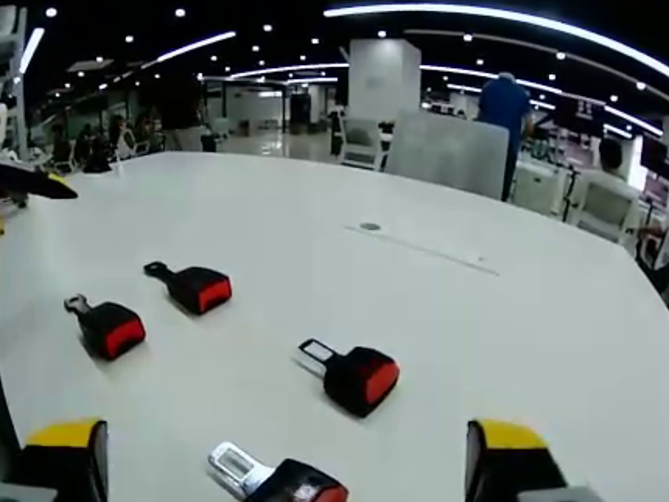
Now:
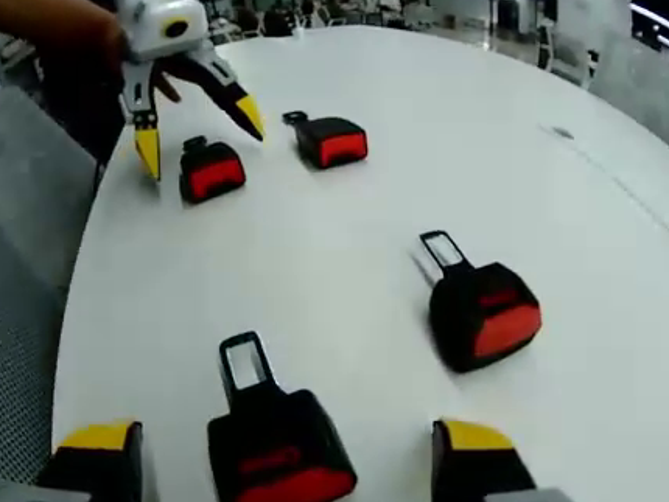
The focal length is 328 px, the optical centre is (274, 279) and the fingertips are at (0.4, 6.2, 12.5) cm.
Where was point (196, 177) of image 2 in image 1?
[109, 339]
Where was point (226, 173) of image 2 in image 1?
[131, 331]
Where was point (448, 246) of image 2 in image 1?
[320, 348]
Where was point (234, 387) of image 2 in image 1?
[236, 481]
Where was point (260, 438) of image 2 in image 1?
[282, 493]
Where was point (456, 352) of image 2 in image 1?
[356, 405]
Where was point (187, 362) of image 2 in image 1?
[183, 483]
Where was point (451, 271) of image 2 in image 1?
[329, 362]
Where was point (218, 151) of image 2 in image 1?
[113, 311]
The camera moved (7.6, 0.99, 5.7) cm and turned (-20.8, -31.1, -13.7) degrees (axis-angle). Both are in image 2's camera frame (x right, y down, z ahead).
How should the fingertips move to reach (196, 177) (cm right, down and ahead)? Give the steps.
Match in image 1: (109, 339)
Lens distortion: too large to triangulate
Depth by eye ≈ 25.1 cm
Right of the camera ≈ -6.3 cm
Down from the camera ≈ -8.2 cm
Offset = (right, down, depth) − fingertips = (-6.3, -8.2, 25.1) − (0.4, 6.2, 12.5) = (-6.7, -14.4, 12.6) cm
Is that point where the fingertips would close? no
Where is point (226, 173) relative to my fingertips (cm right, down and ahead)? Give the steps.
Match in image 1: (131, 331)
Lens distortion: too large to triangulate
Depth by eye ≈ 25.6 cm
Right of the camera ≈ -3.9 cm
Down from the camera ≈ -8.7 cm
Offset = (right, down, depth) − fingertips = (-3.9, -8.7, 25.6) − (0.4, 6.2, 12.5) = (-4.3, -14.9, 13.1) cm
Is that point where the fingertips would close? no
